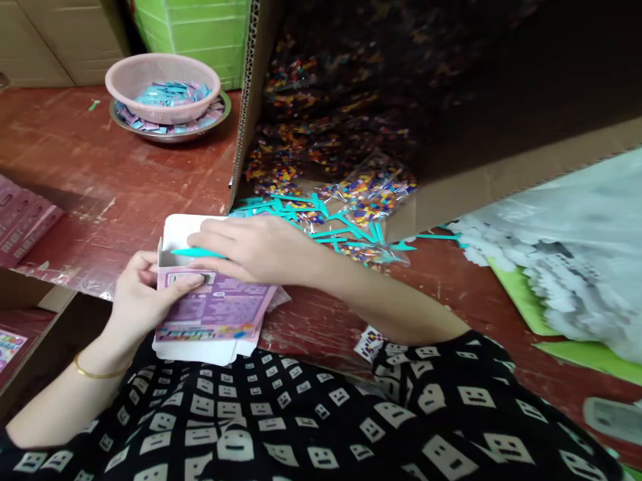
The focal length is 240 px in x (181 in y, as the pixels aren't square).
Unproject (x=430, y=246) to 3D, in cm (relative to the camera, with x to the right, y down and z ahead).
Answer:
(21.7, 1.2, 64.9)

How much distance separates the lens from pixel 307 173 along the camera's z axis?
0.606 m

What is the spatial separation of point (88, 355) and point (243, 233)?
22.6cm

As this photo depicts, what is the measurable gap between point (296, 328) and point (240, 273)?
309 mm

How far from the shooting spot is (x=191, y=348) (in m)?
0.352

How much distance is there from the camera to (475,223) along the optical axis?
66.2 centimetres

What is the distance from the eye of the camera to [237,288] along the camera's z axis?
249 millimetres

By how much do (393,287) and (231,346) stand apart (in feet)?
0.955

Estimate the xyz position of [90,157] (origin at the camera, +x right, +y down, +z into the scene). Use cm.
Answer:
(-55.7, -27.9, 42.8)

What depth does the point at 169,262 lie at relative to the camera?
0.723 ft

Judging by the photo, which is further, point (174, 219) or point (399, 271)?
point (399, 271)

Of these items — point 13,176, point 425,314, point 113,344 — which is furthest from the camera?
point 13,176

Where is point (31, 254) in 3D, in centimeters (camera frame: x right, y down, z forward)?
(-55.2, 4.4, 31.1)

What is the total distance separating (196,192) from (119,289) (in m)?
0.383

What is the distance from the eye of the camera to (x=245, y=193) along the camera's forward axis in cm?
50.8

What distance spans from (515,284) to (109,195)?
0.870 metres

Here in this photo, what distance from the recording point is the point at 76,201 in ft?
1.242

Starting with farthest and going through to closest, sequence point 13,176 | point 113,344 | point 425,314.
point 13,176, point 425,314, point 113,344

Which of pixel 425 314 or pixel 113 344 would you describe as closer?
pixel 113 344

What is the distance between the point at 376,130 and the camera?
0.543m

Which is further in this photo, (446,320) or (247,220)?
(446,320)

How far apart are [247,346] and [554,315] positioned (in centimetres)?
51.3

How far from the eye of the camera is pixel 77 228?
361 mm
